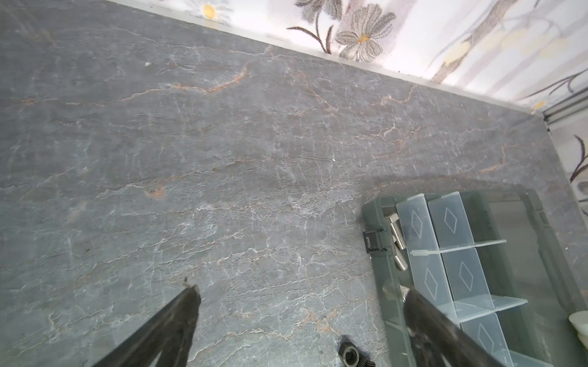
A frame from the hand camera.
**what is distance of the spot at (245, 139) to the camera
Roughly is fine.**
29 cm

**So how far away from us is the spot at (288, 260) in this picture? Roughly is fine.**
26 cm

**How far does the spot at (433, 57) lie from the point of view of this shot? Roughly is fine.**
43 cm

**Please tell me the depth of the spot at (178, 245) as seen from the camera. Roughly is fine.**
23 cm

